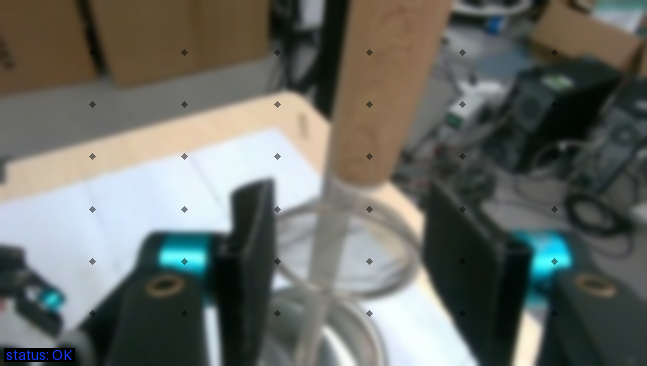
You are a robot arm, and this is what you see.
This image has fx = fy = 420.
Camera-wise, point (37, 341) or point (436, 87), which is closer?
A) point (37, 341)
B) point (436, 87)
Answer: A
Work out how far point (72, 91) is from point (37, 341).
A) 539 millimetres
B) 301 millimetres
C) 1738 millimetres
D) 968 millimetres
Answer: C
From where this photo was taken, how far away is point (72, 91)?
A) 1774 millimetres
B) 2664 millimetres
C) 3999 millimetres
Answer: A
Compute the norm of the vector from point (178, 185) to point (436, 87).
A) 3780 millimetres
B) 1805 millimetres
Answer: B
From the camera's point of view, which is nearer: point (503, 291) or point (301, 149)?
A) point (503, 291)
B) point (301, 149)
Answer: A
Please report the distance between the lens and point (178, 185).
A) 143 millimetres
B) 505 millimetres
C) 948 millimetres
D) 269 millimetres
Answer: B
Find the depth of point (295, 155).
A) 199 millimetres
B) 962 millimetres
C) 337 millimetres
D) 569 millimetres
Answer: D
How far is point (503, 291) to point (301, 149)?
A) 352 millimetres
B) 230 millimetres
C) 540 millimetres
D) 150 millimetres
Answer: C
